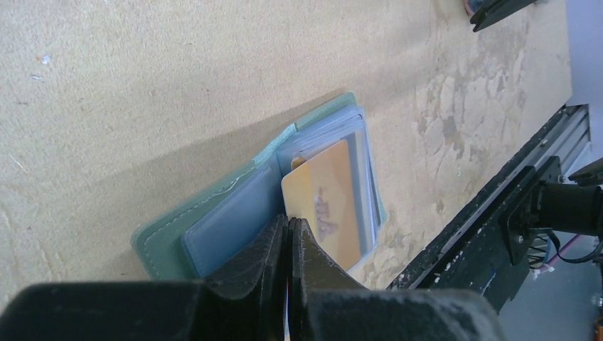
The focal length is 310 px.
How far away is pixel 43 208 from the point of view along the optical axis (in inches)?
4.74

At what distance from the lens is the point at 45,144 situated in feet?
0.394

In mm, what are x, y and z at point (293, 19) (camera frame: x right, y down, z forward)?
(-7, -93, 186)

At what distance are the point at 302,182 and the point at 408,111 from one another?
15.0cm

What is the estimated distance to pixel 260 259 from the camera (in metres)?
0.089

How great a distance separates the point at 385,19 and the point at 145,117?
0.191 m

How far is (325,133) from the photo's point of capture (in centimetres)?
16.9

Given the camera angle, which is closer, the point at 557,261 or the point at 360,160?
the point at 360,160

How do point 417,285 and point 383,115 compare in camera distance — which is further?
point 417,285

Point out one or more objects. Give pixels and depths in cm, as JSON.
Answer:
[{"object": "orange credit card", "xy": [331, 206], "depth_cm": 17.0}, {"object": "open card holder", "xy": [163, 245], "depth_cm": 10.4}]

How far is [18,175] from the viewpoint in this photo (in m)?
0.116

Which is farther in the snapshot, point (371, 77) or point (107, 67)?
point (371, 77)

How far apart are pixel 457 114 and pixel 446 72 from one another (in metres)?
0.044

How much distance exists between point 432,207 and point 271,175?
20.1 cm

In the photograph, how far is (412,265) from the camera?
27.2cm

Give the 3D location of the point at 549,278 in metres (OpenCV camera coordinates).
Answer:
(0.375, 0.165, 0.467)

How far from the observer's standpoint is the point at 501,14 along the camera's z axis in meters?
0.150

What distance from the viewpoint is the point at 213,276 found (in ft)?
0.253
